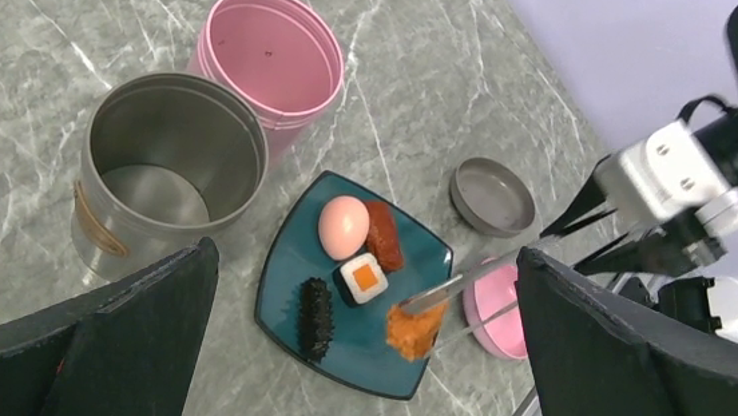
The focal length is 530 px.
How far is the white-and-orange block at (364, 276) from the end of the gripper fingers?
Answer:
Distance is 34.4 cm.
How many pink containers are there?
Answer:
There are two pink containers.
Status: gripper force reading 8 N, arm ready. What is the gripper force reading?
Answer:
8 N
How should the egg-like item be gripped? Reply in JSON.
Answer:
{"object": "egg-like item", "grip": "gentle, around the sides", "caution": "it may roll or crack"}
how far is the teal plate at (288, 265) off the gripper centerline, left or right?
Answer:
Estimate: 8.4 cm to the left.
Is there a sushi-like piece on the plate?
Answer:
Yes, there is.
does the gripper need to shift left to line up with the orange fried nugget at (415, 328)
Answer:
no
